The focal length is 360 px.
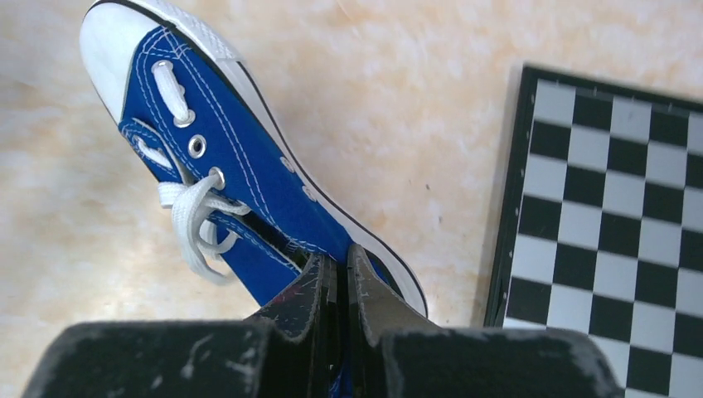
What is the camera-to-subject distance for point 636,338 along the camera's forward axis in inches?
11.71

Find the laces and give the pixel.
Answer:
[192, 222]

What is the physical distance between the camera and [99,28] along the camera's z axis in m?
0.18

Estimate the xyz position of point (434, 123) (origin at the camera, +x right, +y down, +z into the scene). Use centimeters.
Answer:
(8.0, -7.4, 34.3)

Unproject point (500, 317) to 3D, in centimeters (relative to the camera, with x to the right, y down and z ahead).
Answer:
(12.4, 9.7, 29.8)

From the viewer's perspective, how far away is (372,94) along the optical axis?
34.6cm

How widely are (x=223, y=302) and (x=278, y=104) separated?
0.19 metres

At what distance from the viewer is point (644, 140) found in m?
0.32

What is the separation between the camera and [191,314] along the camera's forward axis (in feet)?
1.03

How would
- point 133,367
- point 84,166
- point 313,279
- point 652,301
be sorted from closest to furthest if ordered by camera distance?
point 133,367 < point 313,279 < point 652,301 < point 84,166

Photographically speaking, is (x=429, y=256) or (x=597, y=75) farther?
(x=597, y=75)

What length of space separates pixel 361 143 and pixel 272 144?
0.653ft

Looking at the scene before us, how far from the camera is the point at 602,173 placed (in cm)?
31.8

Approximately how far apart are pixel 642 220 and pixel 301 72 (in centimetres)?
33.9

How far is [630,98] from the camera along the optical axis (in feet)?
1.08

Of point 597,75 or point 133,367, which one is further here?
point 597,75

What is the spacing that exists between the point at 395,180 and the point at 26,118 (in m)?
0.35

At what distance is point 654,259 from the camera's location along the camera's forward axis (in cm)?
30.7
